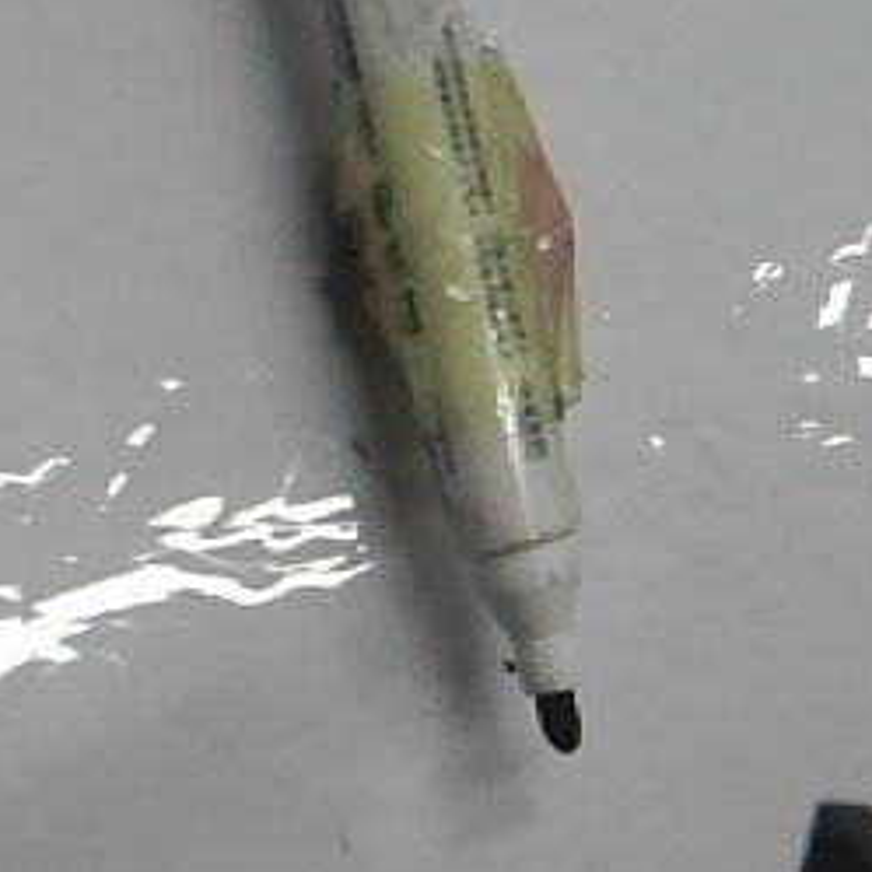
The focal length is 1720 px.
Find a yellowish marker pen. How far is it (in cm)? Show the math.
Location: (450, 201)
Edges: (347, 227), (550, 172)
Apparent size = sqrt((550 - 347)^2 + (227 - 172)^2) = 210 px
Physical size: about 2.6 cm
Distance = focal length * physical size / apparent size = 1720 * 2.6 / 210 = 21.3 cm
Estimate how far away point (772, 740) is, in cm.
22.7
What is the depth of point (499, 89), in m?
0.20
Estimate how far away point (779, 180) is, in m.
0.23
